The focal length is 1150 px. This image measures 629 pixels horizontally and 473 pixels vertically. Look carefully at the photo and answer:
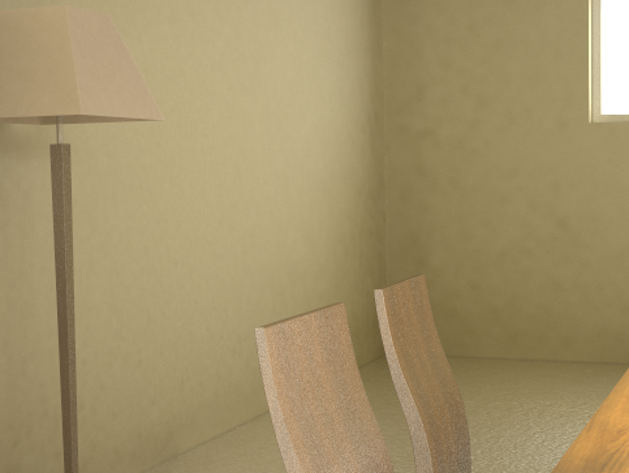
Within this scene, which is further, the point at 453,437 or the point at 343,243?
the point at 343,243

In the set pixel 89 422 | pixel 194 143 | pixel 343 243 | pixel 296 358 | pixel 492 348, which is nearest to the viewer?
pixel 296 358

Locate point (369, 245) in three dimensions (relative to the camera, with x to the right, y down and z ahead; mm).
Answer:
(357, 60, 7526)

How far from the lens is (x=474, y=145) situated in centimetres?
758

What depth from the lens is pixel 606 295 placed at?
24.0 ft

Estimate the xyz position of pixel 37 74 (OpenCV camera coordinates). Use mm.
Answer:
(-848, -494, 3556)

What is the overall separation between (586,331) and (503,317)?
0.55m

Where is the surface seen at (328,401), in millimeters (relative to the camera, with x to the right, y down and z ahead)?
(24, 280, 1954)

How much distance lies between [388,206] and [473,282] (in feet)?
2.53

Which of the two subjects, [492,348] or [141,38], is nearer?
[141,38]

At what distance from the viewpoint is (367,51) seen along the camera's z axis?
7487mm

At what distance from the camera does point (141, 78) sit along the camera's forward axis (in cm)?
386

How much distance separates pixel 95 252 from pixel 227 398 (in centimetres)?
136

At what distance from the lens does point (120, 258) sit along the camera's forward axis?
4.71 m

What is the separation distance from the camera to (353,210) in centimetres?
725

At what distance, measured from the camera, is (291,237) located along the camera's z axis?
633 cm

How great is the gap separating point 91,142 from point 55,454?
3.92 feet

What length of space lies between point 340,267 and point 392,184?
1.01m

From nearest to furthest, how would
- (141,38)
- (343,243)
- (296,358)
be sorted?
(296,358), (141,38), (343,243)

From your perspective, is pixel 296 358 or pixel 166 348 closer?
pixel 296 358

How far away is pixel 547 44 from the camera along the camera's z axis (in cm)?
736

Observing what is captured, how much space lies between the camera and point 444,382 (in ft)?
8.42

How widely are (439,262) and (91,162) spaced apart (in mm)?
3658
